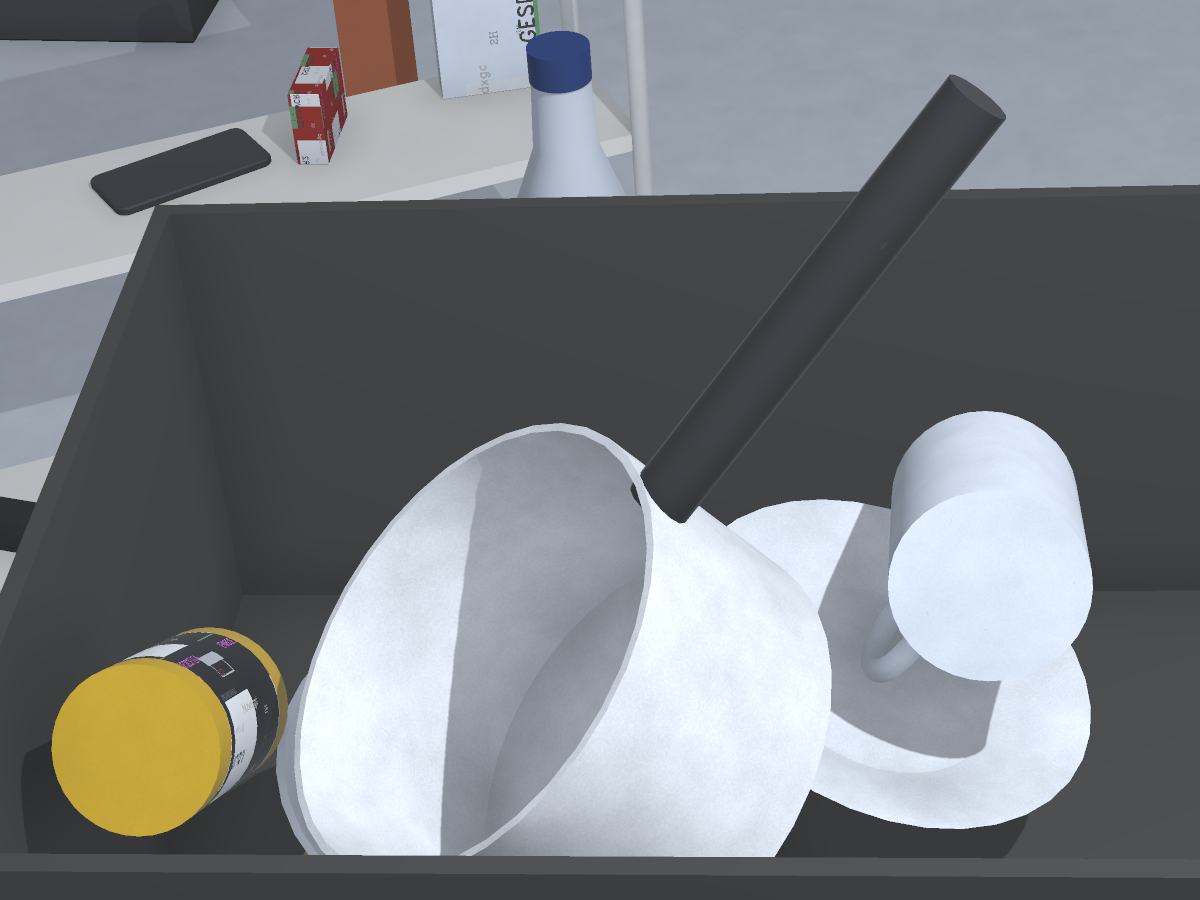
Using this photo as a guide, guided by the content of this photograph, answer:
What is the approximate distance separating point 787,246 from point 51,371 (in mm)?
1650

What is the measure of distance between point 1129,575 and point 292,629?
1.304ft

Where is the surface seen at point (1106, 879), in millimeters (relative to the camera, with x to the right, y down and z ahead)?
(152, 129, 759)

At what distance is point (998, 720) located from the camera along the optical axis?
3.450 feet

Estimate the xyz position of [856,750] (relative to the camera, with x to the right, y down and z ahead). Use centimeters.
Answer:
(10.3, 12.1, 101.9)

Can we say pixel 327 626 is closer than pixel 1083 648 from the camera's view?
Yes

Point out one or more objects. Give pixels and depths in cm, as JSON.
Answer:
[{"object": "pot", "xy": [553, 598], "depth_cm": 96.2}, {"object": "mug", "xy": [982, 553], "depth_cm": 96.7}]

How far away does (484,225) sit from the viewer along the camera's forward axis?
43.26 inches

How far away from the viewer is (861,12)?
3137 mm

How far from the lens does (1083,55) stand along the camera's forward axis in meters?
3.012

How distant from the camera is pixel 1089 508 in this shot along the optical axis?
1.168 metres

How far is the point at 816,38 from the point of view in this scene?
309.0 centimetres

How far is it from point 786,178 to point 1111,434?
171.2 cm

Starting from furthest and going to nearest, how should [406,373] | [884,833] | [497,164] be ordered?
[497,164] → [406,373] → [884,833]

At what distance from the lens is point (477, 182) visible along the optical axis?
2.240m

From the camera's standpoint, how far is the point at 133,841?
3.415 feet

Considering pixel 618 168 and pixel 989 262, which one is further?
pixel 618 168

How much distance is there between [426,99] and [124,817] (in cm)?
153.6
